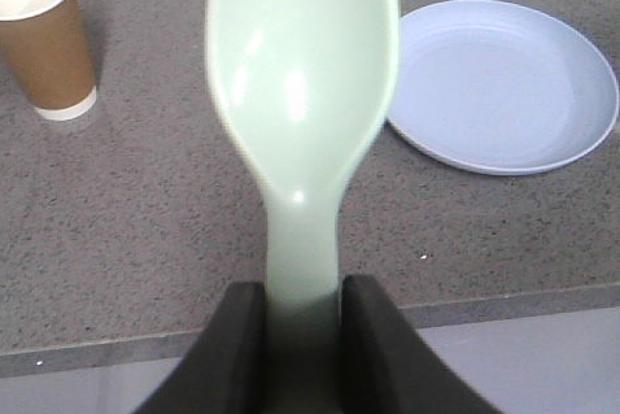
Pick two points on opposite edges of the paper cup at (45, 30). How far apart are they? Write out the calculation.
True size ≈ 7.4 cm
Endpoints: (3, 59), (78, 8)
Apparent size = √((78 - 3)² + (59 - 8)²) = 91 px
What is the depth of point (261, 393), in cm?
10.3
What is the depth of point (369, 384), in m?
0.088
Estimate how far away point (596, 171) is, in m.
0.548
